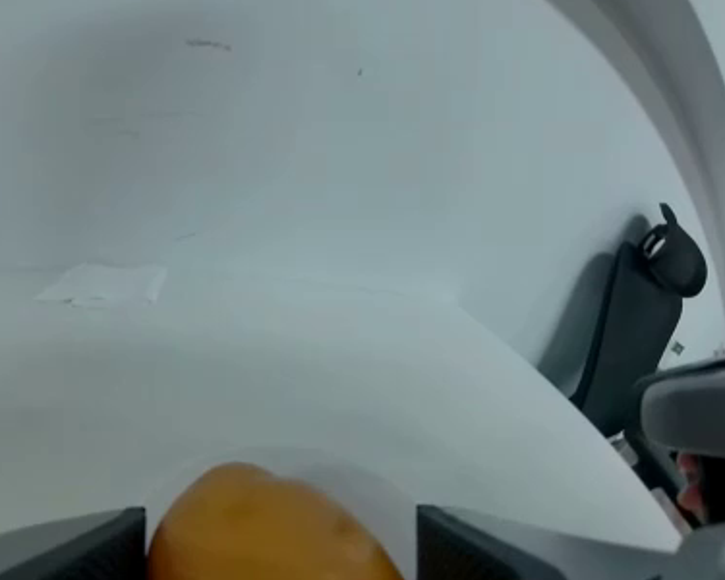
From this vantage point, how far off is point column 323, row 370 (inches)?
9.5
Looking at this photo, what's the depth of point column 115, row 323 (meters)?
0.202
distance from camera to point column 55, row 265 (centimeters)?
26.4
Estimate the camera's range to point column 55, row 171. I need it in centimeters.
23.8
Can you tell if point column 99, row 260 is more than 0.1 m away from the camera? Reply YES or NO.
YES
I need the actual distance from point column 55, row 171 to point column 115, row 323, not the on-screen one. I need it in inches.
9.4
